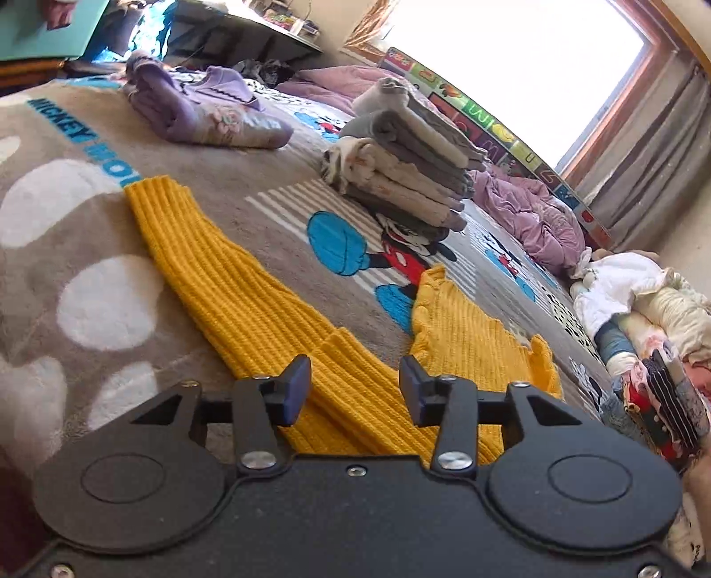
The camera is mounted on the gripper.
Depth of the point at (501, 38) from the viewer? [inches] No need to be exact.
54 inches.

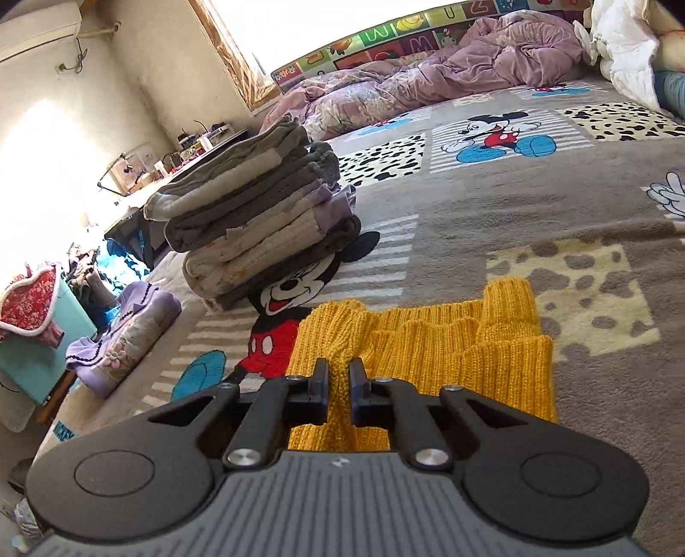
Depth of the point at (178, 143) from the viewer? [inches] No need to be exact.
73 inches.

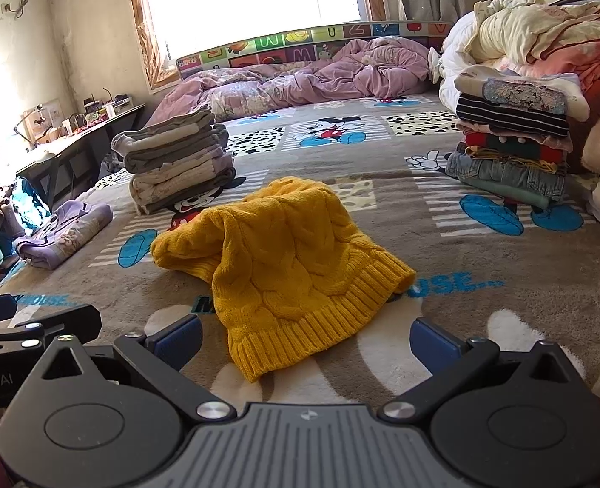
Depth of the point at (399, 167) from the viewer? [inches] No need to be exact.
24 inches.

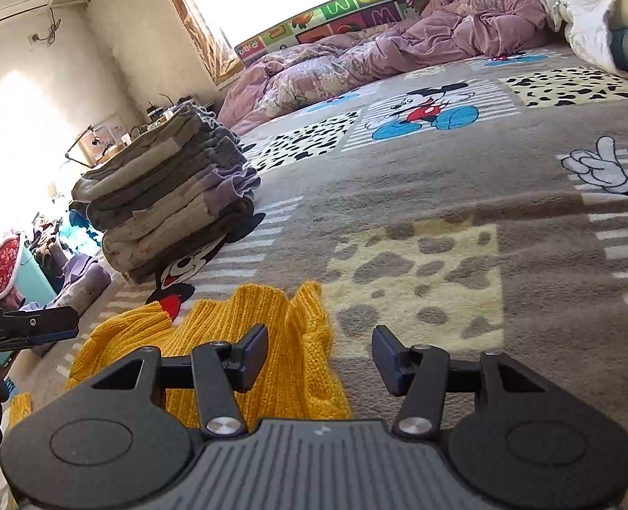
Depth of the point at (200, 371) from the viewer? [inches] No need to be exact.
3 inches.

